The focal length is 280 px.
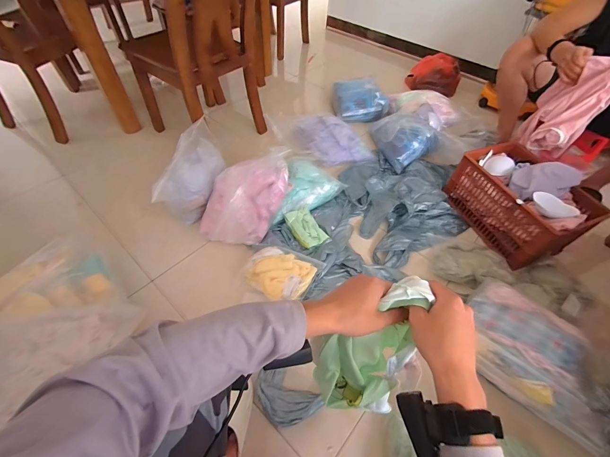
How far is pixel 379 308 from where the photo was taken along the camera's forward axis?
0.396 m

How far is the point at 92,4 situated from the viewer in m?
1.726

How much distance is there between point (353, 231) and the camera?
1.129 m

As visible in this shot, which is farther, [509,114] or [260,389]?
[509,114]

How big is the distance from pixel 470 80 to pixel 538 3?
46.4 cm

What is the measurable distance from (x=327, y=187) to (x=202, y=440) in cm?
103.7

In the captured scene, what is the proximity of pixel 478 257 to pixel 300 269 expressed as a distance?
681mm

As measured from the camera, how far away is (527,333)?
0.779 meters

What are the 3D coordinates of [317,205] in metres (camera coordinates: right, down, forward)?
(0.056, -0.104, 1.243)

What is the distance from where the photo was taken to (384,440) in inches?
28.48

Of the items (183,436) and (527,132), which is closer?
(183,436)

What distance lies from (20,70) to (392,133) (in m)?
1.645

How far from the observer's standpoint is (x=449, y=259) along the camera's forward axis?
1.048 m

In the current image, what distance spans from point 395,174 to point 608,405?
1069mm

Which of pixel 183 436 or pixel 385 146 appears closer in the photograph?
pixel 183 436

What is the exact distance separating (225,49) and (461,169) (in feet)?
3.793

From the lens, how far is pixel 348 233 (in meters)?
1.137

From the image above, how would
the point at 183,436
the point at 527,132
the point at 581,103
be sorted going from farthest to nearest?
the point at 527,132 → the point at 581,103 → the point at 183,436

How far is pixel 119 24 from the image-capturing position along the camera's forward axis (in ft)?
6.102

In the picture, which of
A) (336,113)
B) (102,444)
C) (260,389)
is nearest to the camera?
(102,444)

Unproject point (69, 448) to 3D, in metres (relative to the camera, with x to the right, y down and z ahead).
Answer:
(-0.172, 0.161, 0.204)

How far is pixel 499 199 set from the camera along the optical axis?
3.594 ft

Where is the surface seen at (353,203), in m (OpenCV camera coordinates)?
(0.217, -0.111, 1.245)
